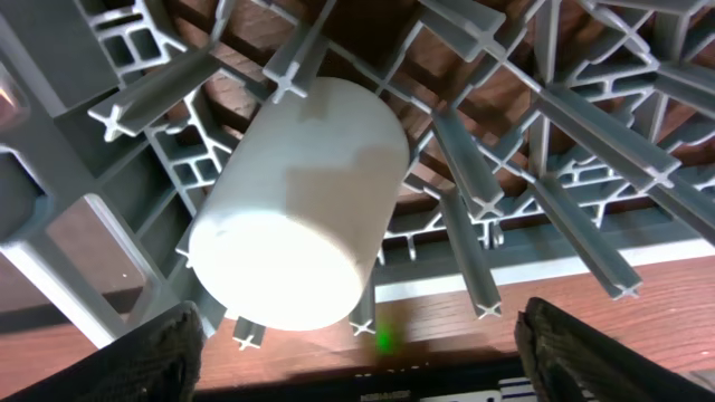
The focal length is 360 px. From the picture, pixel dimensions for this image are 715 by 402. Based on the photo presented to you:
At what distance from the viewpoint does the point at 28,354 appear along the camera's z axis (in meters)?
0.325

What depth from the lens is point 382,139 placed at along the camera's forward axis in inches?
4.84

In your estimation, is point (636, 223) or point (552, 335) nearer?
point (552, 335)

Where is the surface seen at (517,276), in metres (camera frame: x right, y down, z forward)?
(0.103, 0.049, 0.227)

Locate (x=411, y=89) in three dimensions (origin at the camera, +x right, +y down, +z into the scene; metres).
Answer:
(0.030, -0.057, 0.189)

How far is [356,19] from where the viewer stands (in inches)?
6.64

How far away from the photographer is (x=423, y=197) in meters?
0.225

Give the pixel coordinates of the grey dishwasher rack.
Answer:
(581, 145)

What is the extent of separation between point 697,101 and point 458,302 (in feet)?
0.630

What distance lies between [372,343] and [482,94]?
0.747 feet

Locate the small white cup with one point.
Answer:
(302, 223)

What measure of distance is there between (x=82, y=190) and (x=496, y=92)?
0.199 metres

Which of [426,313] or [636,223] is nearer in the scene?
[636,223]

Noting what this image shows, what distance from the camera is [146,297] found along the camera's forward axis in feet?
0.577

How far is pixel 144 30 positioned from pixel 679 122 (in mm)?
274

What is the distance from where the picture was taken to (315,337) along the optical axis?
31.3cm

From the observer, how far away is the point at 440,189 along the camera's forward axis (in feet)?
0.714

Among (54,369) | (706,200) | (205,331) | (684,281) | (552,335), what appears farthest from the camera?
(54,369)

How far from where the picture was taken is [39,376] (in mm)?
349
